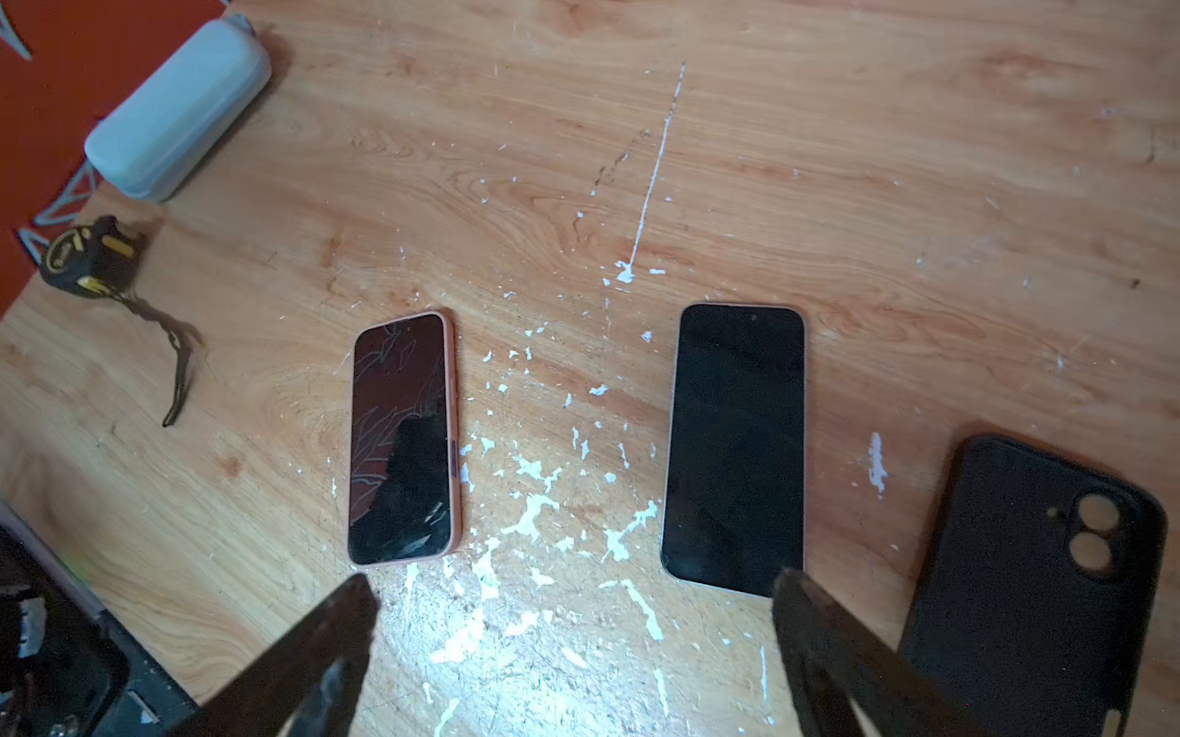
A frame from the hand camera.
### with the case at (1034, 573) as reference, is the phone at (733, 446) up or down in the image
Up.

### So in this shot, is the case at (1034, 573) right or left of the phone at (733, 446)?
Right.

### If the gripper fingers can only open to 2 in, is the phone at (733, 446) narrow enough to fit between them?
No.

